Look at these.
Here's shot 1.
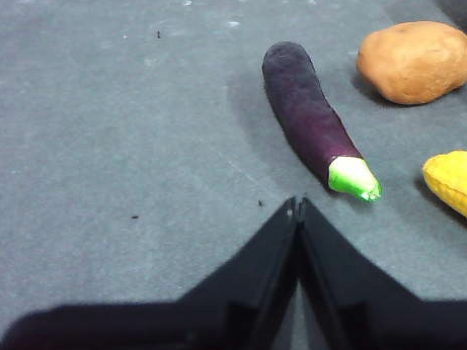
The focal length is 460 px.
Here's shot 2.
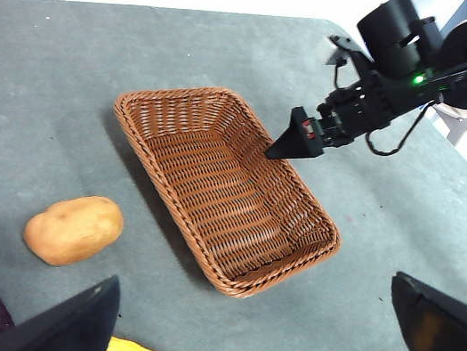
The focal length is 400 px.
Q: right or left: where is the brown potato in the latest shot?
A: left
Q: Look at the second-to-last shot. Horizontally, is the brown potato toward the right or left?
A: right
